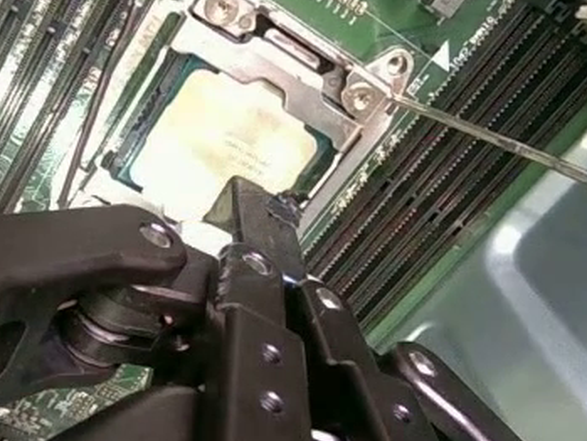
Question: Which lies at a shorter distance from the camera: the spot at pixel x=76, y=10 or the spot at pixel x=537, y=63? Answer in JSON.
Answer: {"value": "spot at pixel x=76, y=10"}

Question: Please determine whether the spot at pixel x=355, y=246 is closer to the camera than the spot at pixel x=549, y=372. Answer in JSON.
Answer: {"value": false}

Question: Please tell me the depth of the spot at pixel x=76, y=56 as seen from the camera. (Unit: inches) Answer in JSON.
Answer: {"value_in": 6.8}

